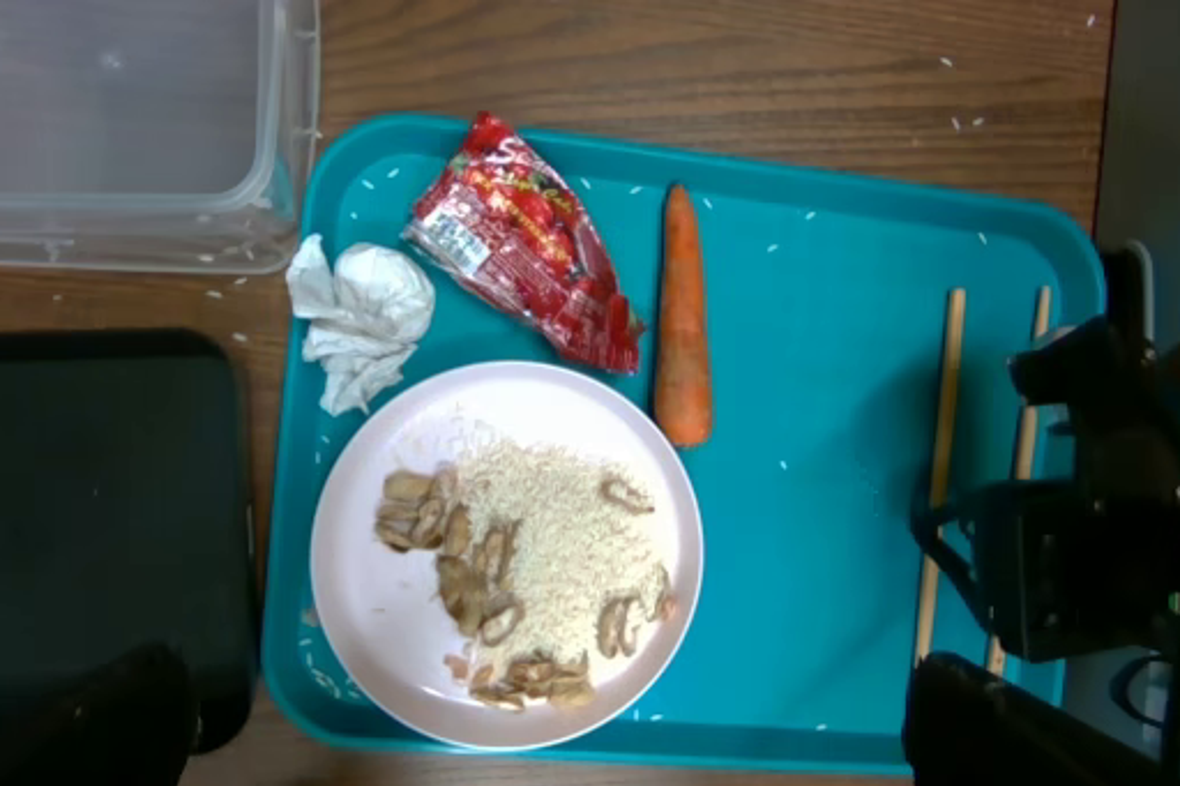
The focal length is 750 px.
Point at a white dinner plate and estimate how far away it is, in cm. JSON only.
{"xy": [533, 404], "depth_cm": 36.4}
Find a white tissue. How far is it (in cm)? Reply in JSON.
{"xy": [362, 307], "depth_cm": 33.2}
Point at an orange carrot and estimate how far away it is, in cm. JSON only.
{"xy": [681, 383], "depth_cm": 35.7}
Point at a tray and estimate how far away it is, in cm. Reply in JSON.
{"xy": [840, 252], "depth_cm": 39.0}
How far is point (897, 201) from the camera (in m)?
0.383
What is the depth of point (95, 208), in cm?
26.5
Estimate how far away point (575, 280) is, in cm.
35.3
